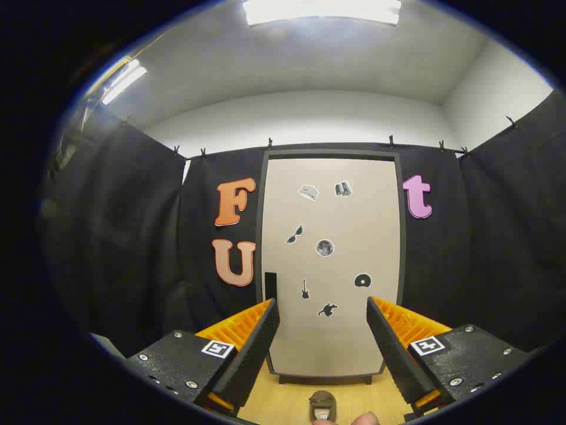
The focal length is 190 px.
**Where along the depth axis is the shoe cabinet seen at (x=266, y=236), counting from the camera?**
I'd estimate 47.7 cm.

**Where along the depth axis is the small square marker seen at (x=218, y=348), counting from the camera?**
I'd estimate 6.7 cm.

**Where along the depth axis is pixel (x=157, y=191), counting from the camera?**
I'd estimate 100.9 cm.

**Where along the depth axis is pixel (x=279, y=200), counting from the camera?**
I'd estimate 48.5 cm.

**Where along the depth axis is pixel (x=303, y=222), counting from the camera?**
I'd estimate 46.3 cm.

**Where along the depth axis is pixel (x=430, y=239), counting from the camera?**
I'd estimate 77.0 cm.

